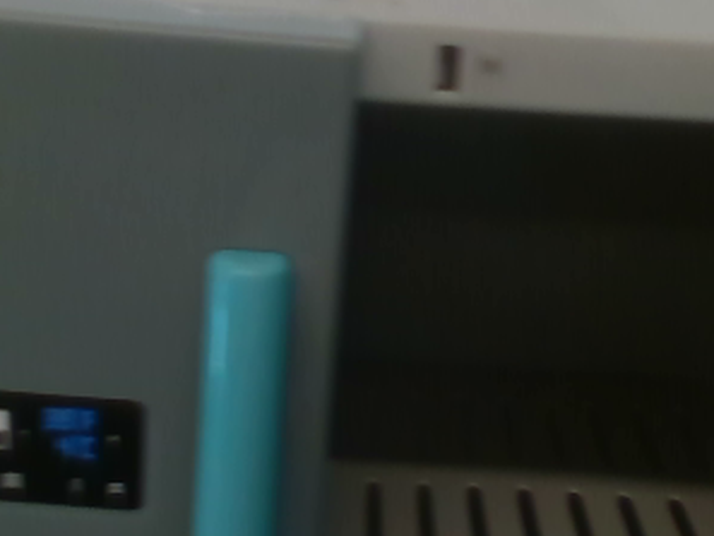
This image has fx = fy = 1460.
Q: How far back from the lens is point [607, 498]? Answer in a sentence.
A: Point [607, 498] appears at a camera distance of 19.2 in.
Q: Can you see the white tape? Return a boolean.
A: false
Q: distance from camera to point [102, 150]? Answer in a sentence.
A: The camera is separated from point [102, 150] by 12.4 in.
